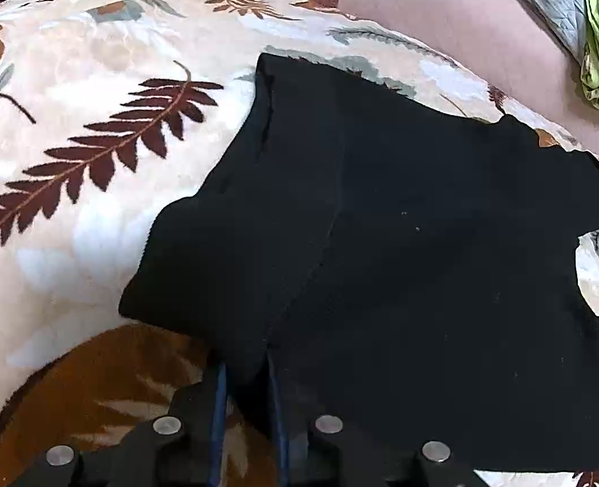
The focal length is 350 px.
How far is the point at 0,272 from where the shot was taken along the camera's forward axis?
0.112 meters

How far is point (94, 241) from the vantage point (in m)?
0.139

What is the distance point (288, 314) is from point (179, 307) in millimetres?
45

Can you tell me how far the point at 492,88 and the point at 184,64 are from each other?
0.438 m

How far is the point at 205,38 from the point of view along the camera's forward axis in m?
0.275

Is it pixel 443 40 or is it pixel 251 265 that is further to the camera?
pixel 443 40

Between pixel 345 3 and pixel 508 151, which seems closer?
pixel 508 151

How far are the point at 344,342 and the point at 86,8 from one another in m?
0.432

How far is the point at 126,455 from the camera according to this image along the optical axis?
6.1 centimetres

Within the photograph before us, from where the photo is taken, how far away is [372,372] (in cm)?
14.0

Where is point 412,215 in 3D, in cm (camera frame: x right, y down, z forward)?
(6.6, -1.7, 19.7)

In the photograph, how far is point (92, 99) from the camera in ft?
0.609

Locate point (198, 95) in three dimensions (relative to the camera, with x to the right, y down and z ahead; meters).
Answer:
(-0.065, -0.100, 0.215)

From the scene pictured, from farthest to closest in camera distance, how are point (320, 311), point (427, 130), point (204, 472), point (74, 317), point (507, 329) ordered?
point (427, 130) → point (507, 329) → point (320, 311) → point (74, 317) → point (204, 472)

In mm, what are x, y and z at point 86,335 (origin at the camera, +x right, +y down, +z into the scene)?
(-82, 35, 115)

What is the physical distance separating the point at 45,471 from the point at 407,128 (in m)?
0.281

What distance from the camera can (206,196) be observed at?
16.7 cm

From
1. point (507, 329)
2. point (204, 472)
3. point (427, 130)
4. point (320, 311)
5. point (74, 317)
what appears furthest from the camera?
point (427, 130)

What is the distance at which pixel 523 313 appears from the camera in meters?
0.182

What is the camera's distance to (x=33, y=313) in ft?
0.364

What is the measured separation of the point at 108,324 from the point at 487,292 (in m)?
0.195

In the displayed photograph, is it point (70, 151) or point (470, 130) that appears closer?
point (70, 151)

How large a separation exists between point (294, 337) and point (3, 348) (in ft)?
0.398
